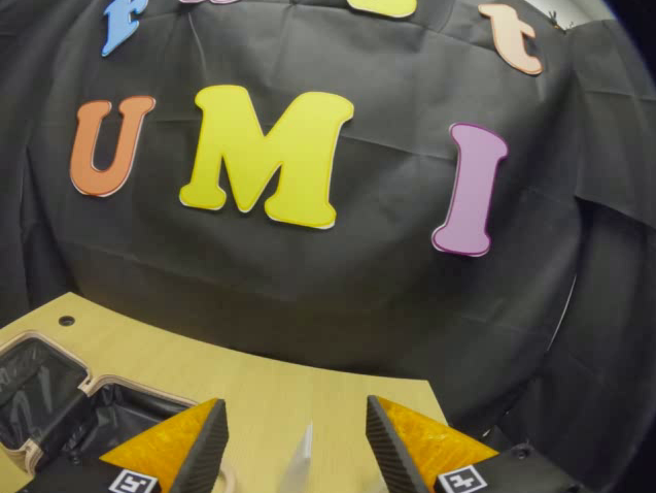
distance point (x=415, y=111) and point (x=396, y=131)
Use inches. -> Roughly 2.7 in in a straight line.
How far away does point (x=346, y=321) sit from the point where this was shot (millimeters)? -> Somewhere near 780 mm.
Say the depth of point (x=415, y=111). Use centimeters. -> It's 66.6 cm away.
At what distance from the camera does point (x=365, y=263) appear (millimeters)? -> That's 735 mm.
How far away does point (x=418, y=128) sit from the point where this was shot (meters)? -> Roughly 0.674 m.
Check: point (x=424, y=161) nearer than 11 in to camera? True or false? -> false
